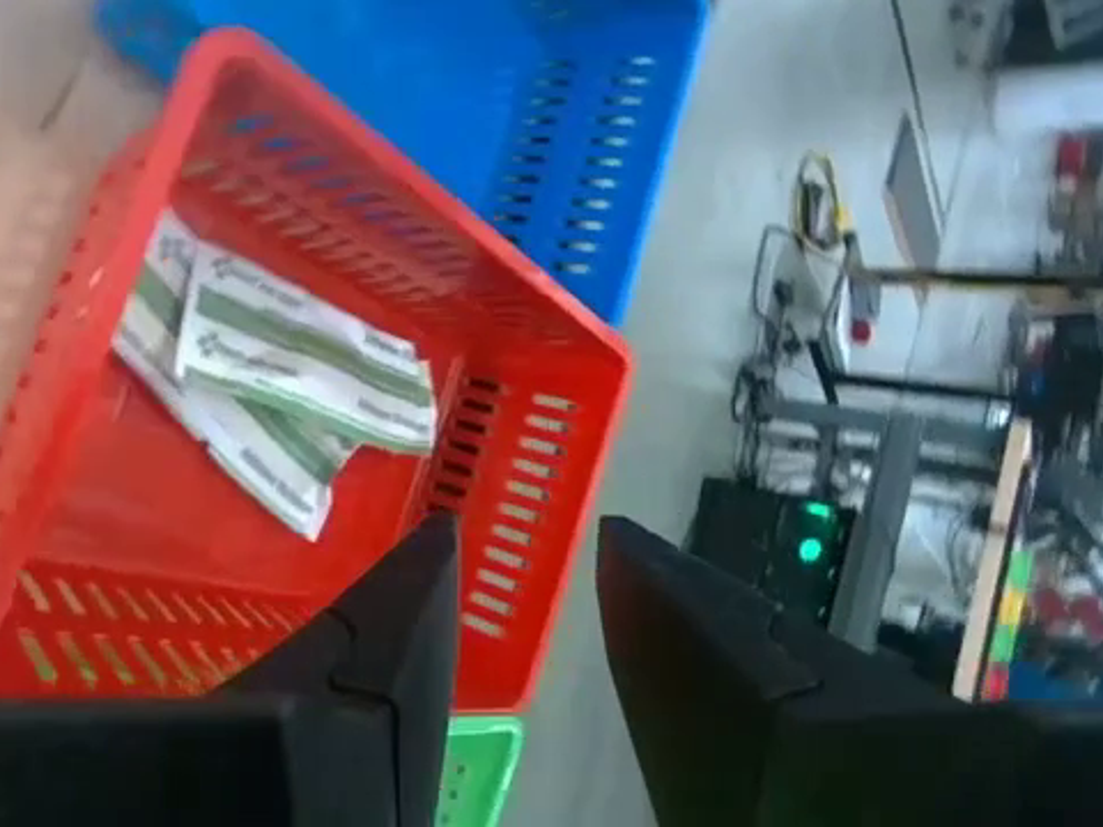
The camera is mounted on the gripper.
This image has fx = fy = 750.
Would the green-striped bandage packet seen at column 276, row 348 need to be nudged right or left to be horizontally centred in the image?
Right
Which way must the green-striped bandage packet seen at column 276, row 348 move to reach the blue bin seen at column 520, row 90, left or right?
Right
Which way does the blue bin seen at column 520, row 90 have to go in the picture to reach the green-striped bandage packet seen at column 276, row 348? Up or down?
Down
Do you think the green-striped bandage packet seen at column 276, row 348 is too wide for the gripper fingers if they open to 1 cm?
Yes
